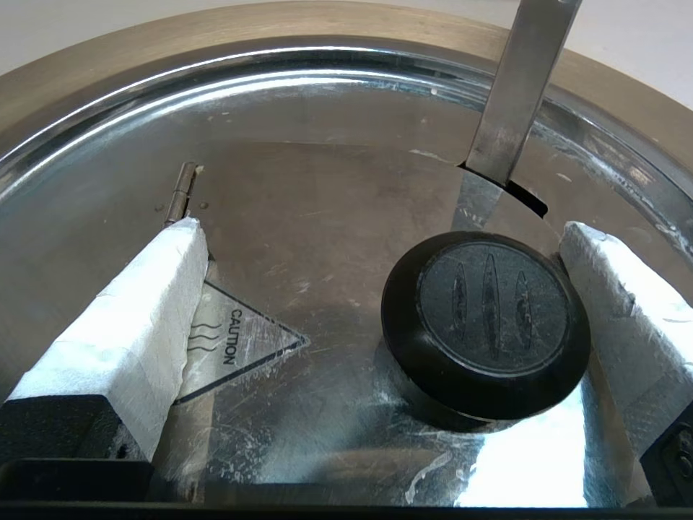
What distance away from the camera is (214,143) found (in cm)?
15.4

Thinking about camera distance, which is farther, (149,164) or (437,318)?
(149,164)

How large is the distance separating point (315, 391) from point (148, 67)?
0.13 meters

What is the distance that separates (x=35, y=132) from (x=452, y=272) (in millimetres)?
131

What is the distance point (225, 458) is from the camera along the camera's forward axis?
9.7 centimetres

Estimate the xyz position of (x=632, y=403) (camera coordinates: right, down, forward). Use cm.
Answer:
(5.8, 2.9, 9.4)

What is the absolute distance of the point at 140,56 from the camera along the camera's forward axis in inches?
6.48

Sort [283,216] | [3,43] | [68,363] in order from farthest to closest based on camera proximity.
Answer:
[3,43], [283,216], [68,363]

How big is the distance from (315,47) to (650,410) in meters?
0.15

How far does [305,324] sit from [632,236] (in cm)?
10.0

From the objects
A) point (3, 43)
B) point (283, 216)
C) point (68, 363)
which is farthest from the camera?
point (3, 43)

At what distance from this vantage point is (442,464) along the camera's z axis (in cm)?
10.0

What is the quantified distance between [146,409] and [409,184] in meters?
0.09

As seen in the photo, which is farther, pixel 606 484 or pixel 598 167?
pixel 598 167

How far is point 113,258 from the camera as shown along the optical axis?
0.417ft

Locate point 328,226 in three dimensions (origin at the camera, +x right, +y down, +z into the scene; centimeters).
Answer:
(-0.5, -0.9, 13.2)

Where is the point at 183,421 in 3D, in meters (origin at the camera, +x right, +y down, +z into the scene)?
(-0.035, 0.035, 0.101)

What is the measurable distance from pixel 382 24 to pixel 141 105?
0.09 m

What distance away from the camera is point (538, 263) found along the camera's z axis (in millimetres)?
105

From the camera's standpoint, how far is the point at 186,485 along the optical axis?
0.09m

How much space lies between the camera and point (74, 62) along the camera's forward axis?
163 mm

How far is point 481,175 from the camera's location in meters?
0.15

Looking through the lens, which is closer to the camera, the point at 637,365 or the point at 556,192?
the point at 637,365
